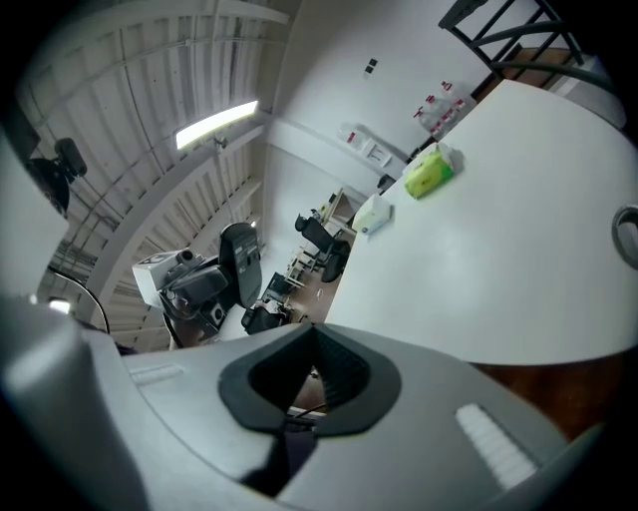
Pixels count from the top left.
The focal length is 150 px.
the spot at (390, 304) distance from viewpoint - 0.30 metres
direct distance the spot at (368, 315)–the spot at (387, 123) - 2.74 metres
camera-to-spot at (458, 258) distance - 0.20 metres
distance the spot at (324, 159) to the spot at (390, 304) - 2.98 metres
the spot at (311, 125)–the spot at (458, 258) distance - 3.07 metres
